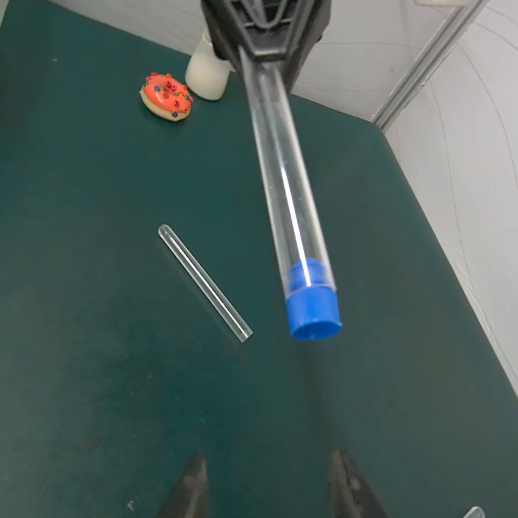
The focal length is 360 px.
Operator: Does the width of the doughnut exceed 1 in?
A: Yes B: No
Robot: A
